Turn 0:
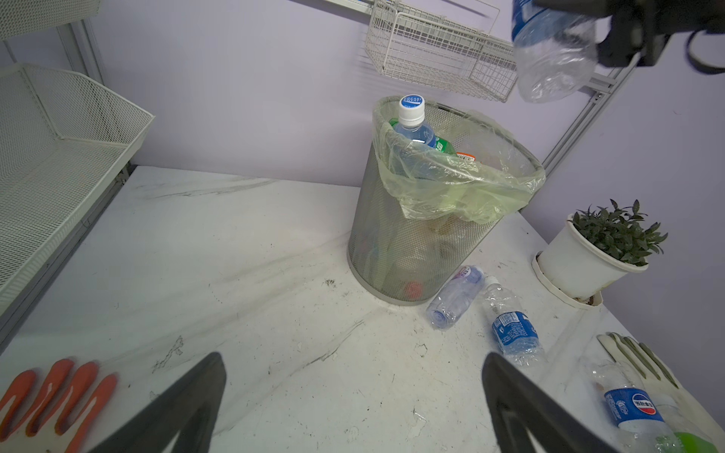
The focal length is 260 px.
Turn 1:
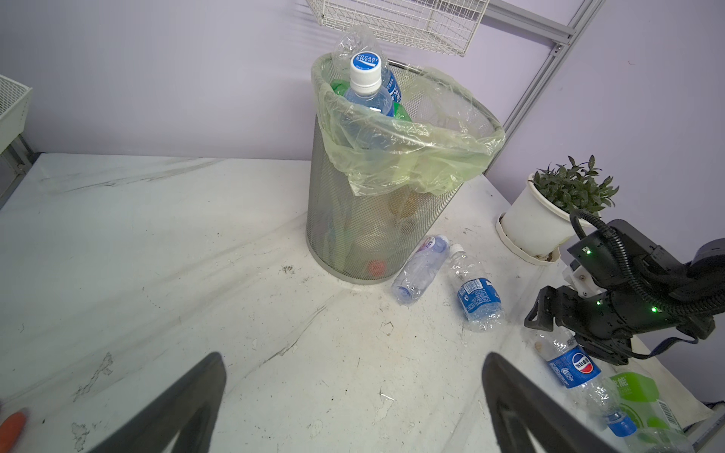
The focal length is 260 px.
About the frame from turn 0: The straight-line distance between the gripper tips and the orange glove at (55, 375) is 40.0 centimeters.
